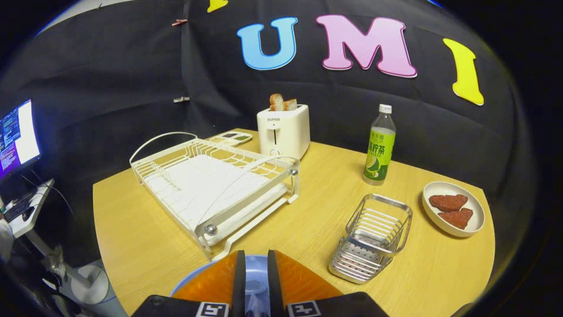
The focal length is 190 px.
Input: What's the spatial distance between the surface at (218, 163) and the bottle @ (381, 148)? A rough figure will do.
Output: 18 inches
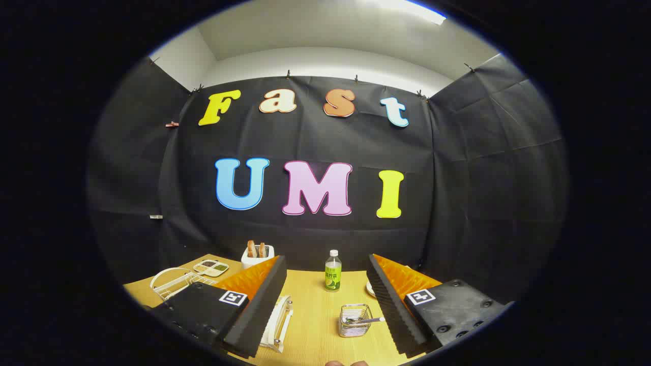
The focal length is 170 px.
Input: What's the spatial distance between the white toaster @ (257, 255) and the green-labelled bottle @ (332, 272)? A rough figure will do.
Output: 12 inches
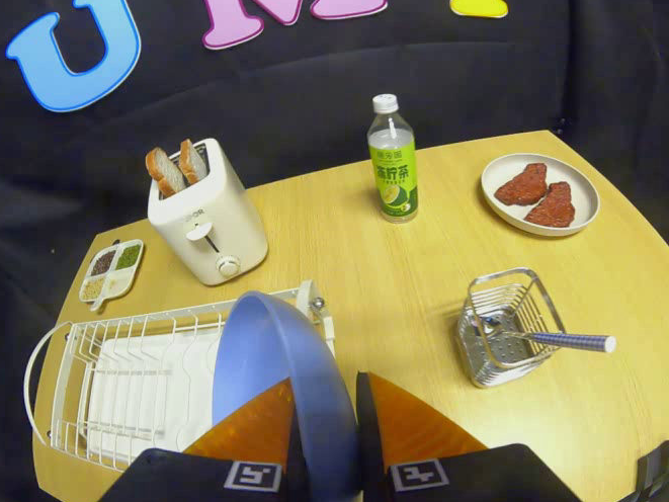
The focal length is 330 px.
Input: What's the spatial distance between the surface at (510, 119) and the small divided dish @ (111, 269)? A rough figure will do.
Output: 40 inches
